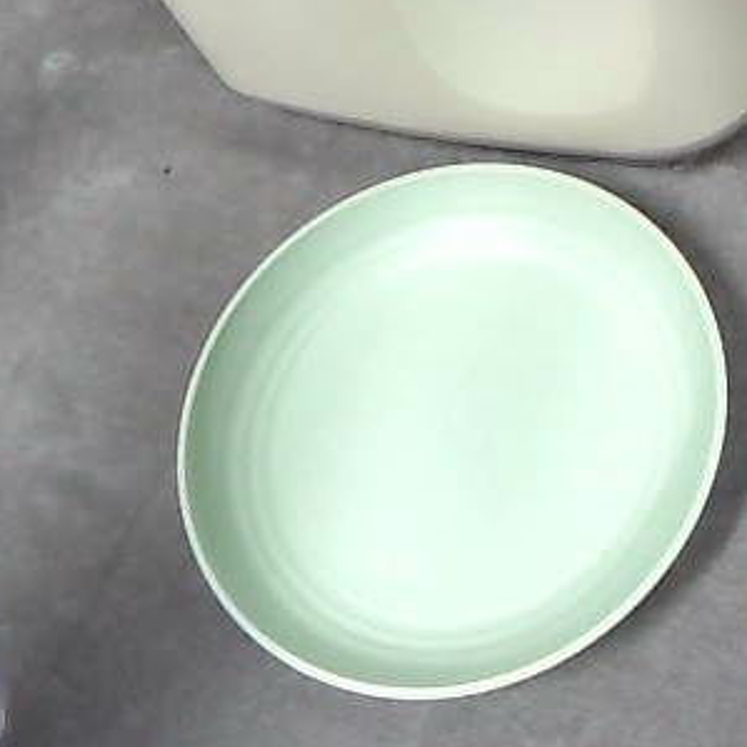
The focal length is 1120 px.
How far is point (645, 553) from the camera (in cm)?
35.6
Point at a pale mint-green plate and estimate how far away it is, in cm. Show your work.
Pixel: (458, 403)
Edge pixels: (250, 632), (655, 228)
Size in pixels = √((655 − 250)² + (632 − 228)²) = 572 px
Real size ≈ 19.7 cm
Depth = focal length × real size / size in pixels = 1120 × 19.7 / 572 = 38.6 cm
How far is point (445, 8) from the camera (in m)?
0.359
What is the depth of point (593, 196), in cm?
40.0
